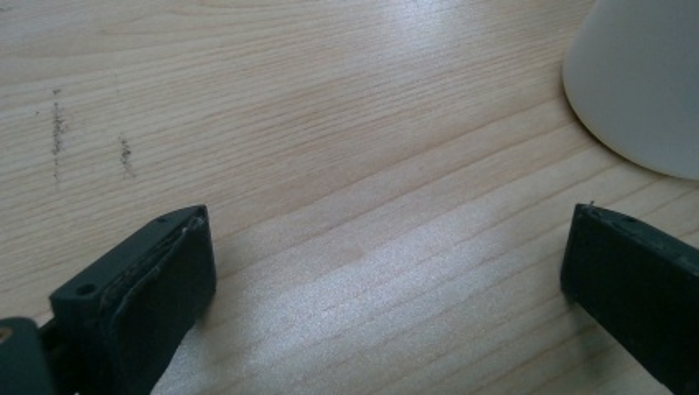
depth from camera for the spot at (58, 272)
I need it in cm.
10.4 cm
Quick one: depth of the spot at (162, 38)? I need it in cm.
14.3 cm
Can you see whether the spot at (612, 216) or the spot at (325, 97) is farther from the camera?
the spot at (325, 97)
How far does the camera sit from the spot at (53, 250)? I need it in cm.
10.7 cm
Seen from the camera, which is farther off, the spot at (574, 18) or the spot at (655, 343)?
the spot at (574, 18)
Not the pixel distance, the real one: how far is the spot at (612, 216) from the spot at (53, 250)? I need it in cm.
15.0 cm
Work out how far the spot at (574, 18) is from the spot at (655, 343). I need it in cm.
14.2 cm
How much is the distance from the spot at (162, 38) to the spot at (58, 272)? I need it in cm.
9.5 cm
